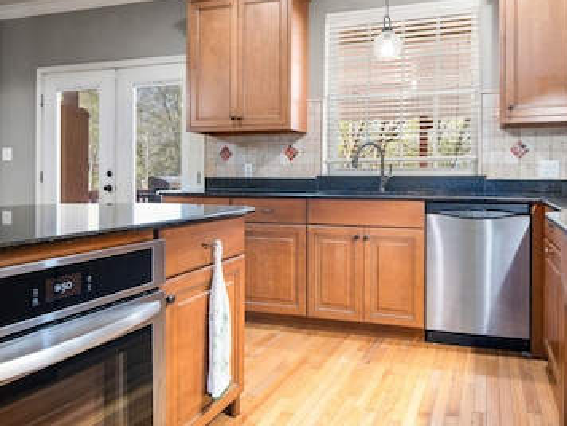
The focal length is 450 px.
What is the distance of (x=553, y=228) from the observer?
1.99 meters

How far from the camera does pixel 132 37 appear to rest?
4.17 metres

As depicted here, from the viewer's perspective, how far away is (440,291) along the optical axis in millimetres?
2603

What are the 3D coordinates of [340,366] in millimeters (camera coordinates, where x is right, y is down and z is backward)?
(321, 820, -2465)

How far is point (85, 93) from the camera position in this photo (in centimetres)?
444

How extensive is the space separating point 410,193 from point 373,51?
1.02 m

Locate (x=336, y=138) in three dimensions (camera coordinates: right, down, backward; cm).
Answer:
(43, -59, -346)

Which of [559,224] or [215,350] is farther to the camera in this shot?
[215,350]

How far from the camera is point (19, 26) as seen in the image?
185 inches

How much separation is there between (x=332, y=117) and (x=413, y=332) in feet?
5.57

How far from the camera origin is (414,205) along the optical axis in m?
2.64

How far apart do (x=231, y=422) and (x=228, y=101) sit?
7.43 feet

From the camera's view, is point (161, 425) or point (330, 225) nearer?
point (161, 425)

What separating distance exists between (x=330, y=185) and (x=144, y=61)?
2077 mm

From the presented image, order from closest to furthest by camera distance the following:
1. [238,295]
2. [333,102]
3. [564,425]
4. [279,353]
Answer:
[564,425], [238,295], [279,353], [333,102]

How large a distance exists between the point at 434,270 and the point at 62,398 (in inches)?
78.6

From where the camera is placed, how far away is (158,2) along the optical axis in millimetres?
4032

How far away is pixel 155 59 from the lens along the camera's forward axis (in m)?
4.07

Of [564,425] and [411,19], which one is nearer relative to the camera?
[564,425]

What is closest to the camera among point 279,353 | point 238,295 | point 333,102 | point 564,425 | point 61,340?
point 61,340

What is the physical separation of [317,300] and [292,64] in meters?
1.69

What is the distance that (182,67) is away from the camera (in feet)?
13.2

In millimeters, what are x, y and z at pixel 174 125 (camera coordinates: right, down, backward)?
(-946, -795, -4112)
